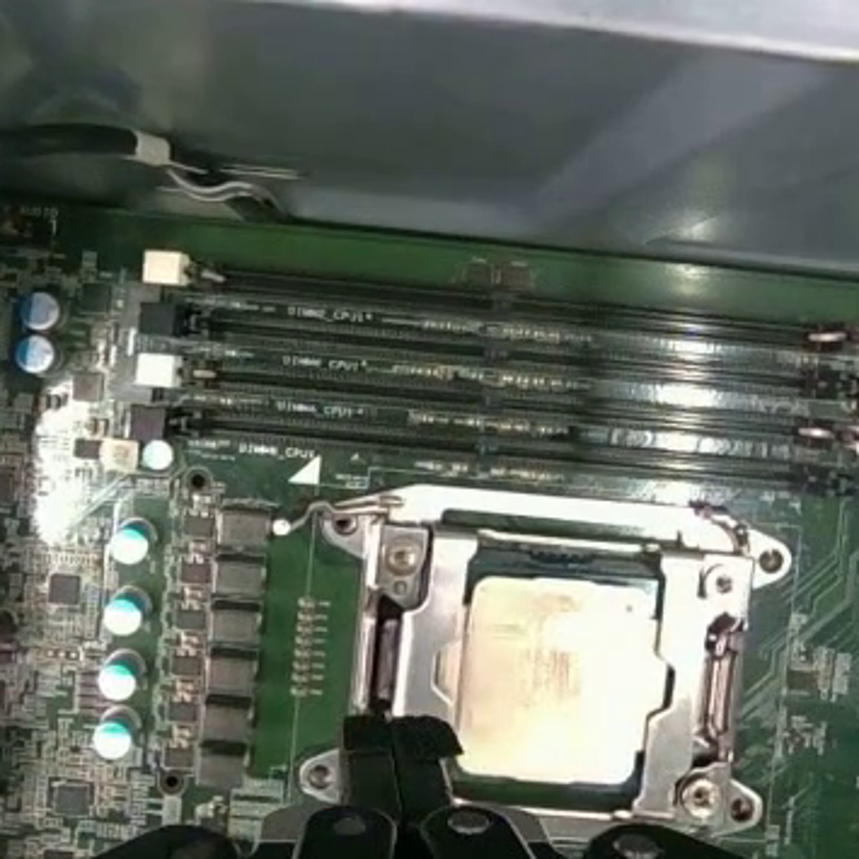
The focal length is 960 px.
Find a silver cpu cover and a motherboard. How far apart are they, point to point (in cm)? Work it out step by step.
Silver cpu cover: at (569, 627), depth ≈ 20.2 cm
Motherboard: at (731, 550), depth ≈ 20.8 cm
Gap across the image ≈ 4.0 cm
Depth gap = 20.8 - 20.2 = 0.6 cm
Straight-line distance = √(gap across the image² + depth gap²) = √(4.0² + 0.6²) = 4.0 cm
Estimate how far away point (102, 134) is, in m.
0.151
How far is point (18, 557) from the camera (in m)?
0.206
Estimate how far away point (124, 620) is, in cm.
19.9
